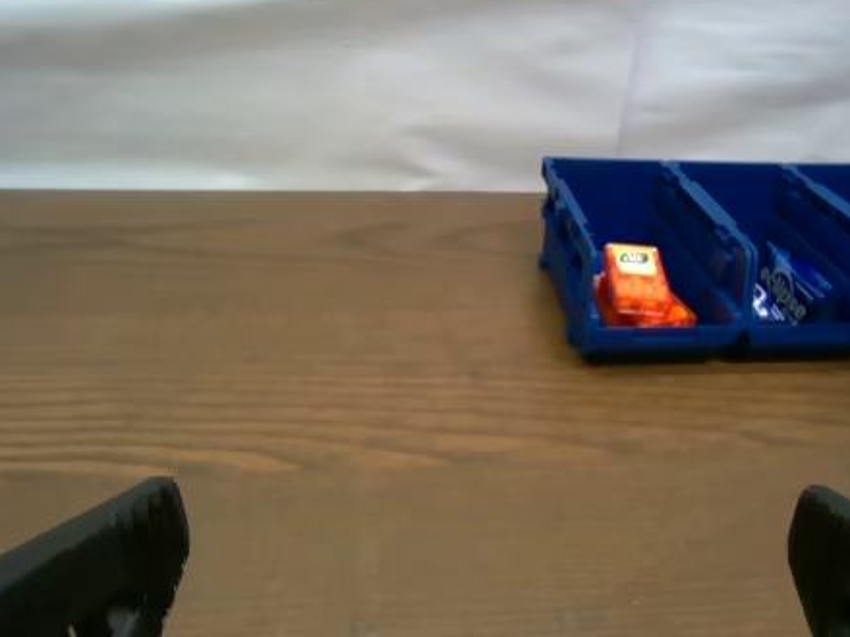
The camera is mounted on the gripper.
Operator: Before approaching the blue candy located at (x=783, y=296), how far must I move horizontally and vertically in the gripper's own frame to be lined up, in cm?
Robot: 19.7 right, then 12.7 down
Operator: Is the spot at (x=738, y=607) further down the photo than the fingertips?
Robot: yep
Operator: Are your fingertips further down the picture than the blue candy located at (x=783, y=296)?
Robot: yep
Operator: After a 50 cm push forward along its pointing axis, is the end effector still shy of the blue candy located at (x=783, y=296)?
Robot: nope
